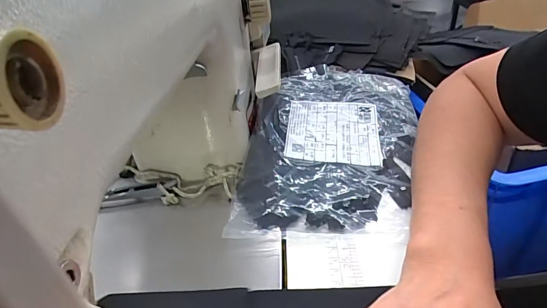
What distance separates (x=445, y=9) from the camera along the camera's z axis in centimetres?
256.6

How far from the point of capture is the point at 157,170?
14.18 inches

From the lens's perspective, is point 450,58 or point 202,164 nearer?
point 202,164

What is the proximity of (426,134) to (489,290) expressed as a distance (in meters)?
0.14

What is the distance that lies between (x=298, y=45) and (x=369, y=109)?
0.17m

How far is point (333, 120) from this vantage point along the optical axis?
15.32 inches

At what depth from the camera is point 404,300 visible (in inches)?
8.08

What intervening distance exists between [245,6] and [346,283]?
0.862ft

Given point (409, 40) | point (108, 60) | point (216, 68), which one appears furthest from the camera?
point (409, 40)

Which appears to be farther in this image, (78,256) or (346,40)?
(346,40)

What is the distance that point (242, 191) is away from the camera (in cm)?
32.9

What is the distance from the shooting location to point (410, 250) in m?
0.24

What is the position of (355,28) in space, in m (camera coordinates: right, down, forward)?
(0.115, -0.176, 0.536)

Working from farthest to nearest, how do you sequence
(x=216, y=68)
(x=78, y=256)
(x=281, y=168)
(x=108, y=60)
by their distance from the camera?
(x=108, y=60) → (x=281, y=168) → (x=216, y=68) → (x=78, y=256)

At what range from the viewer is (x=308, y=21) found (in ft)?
1.81

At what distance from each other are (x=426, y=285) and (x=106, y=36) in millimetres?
384

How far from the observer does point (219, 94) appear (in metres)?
0.32

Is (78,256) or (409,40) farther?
(409,40)

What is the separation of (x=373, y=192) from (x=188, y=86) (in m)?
0.17

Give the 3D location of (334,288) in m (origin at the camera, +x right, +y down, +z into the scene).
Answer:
(0.042, 0.093, 0.263)

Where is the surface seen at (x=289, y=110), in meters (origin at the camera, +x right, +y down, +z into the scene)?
(0.016, -0.046, 0.400)

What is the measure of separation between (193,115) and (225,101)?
30 millimetres

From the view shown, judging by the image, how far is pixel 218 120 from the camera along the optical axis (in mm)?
336
